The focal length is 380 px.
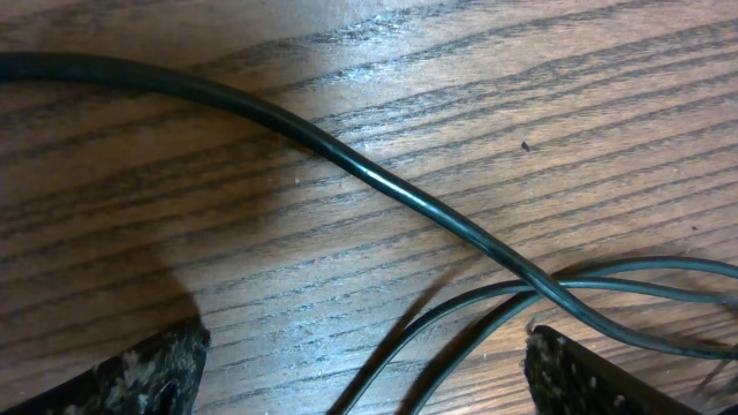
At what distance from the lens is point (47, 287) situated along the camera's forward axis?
0.274ft

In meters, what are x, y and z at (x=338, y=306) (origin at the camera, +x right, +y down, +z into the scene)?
(-0.009, 0.027, 0.104)

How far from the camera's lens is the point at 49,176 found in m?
0.077

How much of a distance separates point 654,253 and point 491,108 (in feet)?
0.279

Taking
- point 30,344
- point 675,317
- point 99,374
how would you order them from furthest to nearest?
point 675,317
point 30,344
point 99,374

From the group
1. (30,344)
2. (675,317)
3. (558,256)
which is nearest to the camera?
(30,344)

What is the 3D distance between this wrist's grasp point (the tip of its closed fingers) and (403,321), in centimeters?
1.9

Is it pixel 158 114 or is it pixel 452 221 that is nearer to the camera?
pixel 158 114

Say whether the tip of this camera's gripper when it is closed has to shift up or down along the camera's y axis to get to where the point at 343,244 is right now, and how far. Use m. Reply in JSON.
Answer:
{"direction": "up", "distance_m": 0.024}

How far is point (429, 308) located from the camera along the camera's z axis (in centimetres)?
11.2

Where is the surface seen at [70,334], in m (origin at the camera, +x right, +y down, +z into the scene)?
(-0.071, 0.030, 0.088)

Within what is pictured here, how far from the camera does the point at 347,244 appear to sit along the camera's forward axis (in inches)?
3.89

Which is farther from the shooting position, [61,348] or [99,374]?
[61,348]

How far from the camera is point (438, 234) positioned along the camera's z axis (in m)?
0.105

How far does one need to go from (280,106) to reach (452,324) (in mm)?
81

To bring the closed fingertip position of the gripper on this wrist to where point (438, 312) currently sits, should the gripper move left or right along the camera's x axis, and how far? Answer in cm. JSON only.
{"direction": "right", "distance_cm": 2.1}

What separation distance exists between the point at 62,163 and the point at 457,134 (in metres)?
0.089

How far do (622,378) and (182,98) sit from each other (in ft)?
0.330

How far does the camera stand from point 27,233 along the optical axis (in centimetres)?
7.9

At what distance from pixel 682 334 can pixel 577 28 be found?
130 mm

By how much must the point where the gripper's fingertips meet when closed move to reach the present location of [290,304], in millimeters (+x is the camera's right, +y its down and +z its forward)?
(-20, -8, 5)

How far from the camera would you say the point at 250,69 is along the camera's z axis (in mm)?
80

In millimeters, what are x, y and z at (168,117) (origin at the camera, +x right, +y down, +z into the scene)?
(-43, -19, 79)

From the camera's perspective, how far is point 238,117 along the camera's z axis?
83 mm

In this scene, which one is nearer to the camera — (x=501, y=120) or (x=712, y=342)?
(x=501, y=120)

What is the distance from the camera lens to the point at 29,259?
3.18 inches
